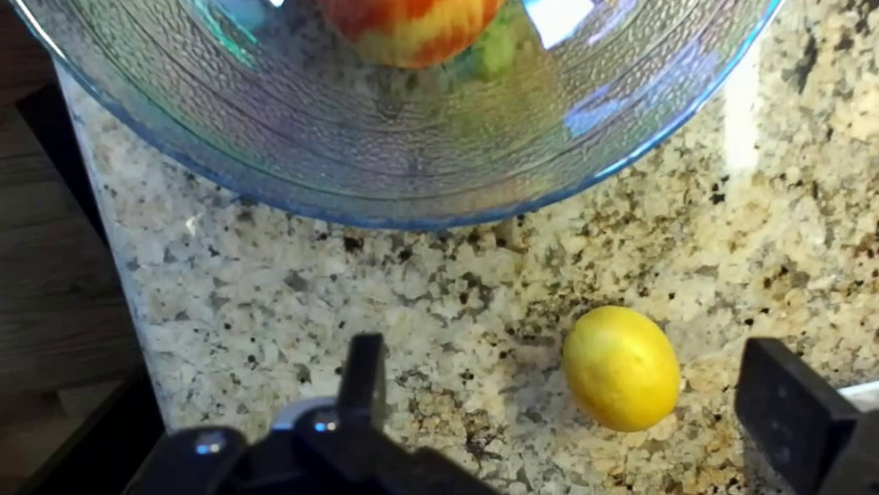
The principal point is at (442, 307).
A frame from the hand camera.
1. quick one: x, y, z of the lemon from the camera in mm? axes x right, y down, z forward.
[84, 25, 313]
2. Identify the red-yellow apple and give its position relative to the camera as x, y, z in mm, using the axes x right, y down, z forward.
[-11, -105, 243]
